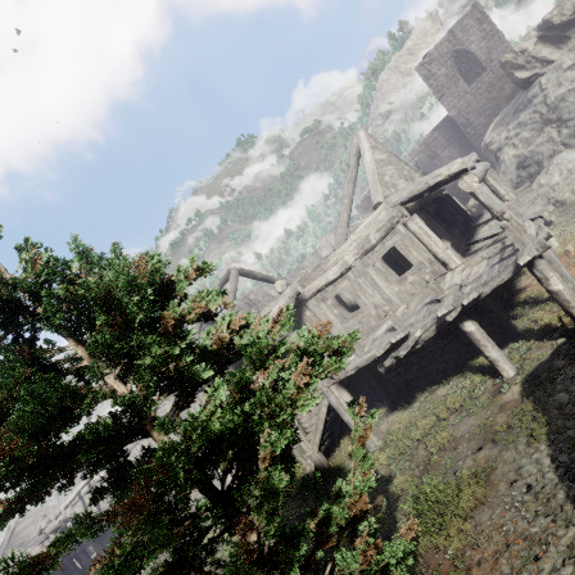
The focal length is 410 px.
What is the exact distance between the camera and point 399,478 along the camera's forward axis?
9.86m

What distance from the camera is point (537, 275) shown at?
918cm

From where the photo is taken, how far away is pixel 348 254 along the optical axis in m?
13.9

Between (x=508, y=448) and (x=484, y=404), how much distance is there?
2024 mm

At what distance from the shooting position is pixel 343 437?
50.4ft

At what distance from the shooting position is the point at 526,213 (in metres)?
13.0

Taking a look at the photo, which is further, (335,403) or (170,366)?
(335,403)

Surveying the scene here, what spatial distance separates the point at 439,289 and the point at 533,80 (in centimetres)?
1545

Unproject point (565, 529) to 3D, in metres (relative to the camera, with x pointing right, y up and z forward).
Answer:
(4.11, -3.57, 5.50)

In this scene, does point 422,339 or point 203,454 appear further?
point 422,339

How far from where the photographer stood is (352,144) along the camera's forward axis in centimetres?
1678

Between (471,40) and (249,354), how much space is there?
36813 millimetres

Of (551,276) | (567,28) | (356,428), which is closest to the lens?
(356,428)

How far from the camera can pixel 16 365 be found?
4.35m

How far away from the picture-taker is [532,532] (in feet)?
19.3

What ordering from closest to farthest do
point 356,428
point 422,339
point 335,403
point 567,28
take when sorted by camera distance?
point 356,428 < point 422,339 < point 335,403 < point 567,28

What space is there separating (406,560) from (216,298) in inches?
153

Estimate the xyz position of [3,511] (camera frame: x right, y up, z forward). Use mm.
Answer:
(-3154, -2519, 4683)

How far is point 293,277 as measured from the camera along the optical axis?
44.7m

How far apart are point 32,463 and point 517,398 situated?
940 centimetres

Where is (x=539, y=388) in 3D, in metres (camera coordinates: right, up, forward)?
(5.61, -2.24, 8.55)

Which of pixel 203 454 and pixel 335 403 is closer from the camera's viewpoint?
pixel 203 454

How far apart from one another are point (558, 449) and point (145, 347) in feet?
23.6
